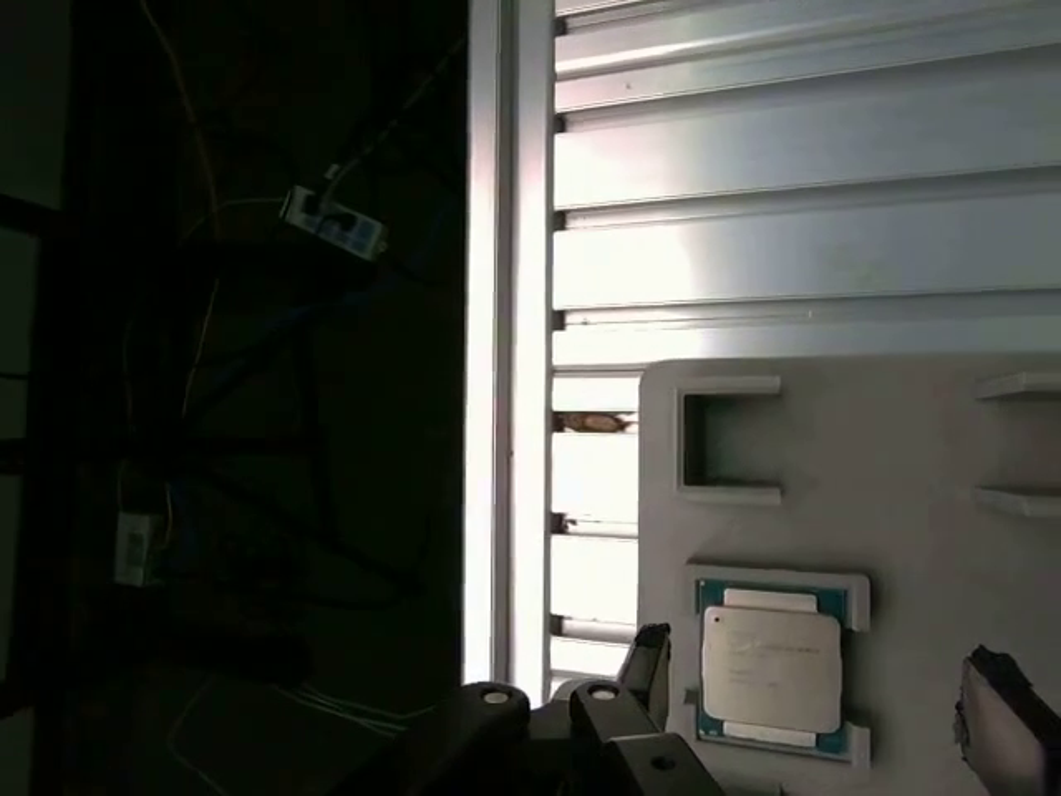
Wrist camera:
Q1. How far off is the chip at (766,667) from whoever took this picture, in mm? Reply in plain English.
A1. In camera coordinates, the chip at (766,667) has a depth of 214 mm.

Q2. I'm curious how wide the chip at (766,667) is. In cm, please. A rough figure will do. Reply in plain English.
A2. A grasp on the chip at (766,667) requires a jaw opening of about 4 cm.

